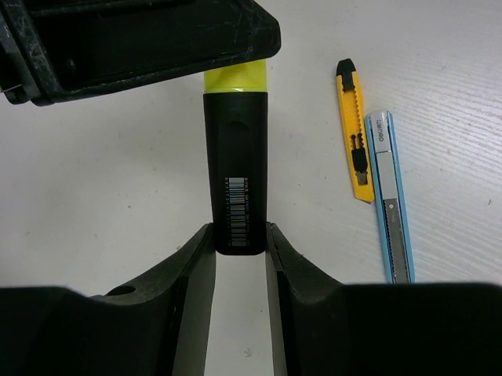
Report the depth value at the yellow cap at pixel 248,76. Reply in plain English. The yellow cap at pixel 248,76 lies at roughly 12.1 cm from the camera.
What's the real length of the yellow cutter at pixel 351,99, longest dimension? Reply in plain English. The true length of the yellow cutter at pixel 351,99, not its pixel size, is 10.1 cm.
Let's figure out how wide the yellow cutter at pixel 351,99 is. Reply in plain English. In reality, the yellow cutter at pixel 351,99 is 1.4 cm wide.
